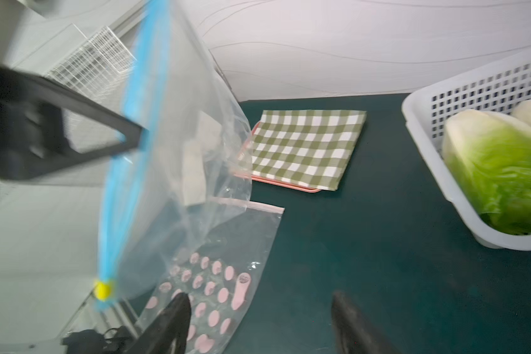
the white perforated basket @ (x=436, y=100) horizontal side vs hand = Right
